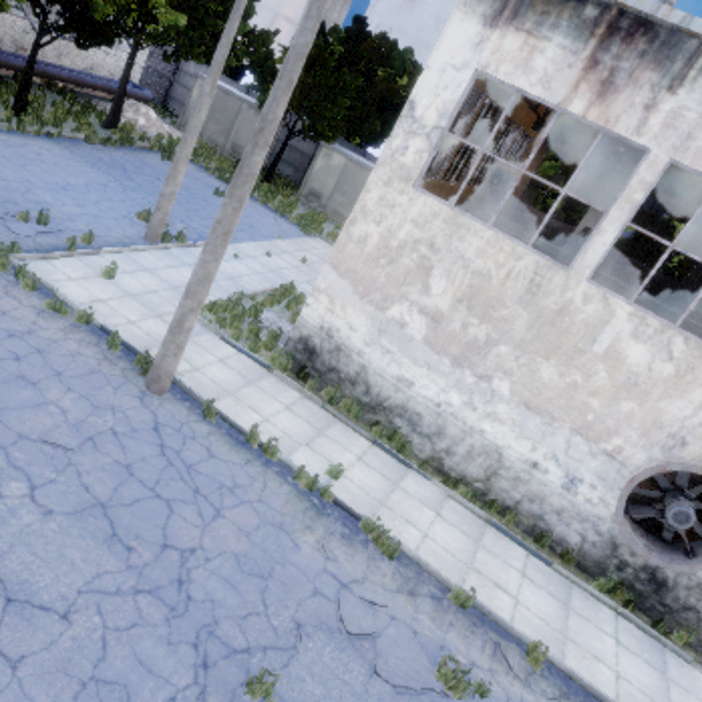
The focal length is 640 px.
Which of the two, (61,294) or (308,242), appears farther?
(308,242)

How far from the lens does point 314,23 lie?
33.2 ft

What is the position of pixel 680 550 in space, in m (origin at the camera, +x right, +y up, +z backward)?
(6.60, -4.06, -14.03)

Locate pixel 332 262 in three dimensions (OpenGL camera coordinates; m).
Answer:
(-0.50, 2.11, -15.48)

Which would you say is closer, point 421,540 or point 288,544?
point 288,544

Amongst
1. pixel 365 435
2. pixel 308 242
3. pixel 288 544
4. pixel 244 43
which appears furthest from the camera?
pixel 244 43

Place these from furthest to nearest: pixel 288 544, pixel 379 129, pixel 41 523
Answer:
pixel 379 129
pixel 288 544
pixel 41 523

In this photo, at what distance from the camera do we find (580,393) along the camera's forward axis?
1415cm

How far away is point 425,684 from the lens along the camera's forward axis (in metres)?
9.42

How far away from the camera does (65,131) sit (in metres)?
26.1

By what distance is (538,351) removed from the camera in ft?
46.8

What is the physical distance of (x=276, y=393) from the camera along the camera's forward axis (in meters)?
15.1

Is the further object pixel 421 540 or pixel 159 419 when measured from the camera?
pixel 421 540

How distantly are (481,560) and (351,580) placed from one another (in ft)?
11.8

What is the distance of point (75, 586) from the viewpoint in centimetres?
784

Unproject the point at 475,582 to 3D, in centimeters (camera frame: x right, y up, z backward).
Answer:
(227, -435, -1245)

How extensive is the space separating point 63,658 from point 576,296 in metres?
11.4

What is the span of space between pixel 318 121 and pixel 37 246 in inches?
804

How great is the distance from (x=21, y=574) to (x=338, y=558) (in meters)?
5.19

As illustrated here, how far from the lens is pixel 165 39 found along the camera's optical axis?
2919 centimetres

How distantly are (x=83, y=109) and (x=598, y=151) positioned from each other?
2308cm

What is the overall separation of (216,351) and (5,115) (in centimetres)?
1593

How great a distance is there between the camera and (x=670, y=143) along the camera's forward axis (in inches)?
503
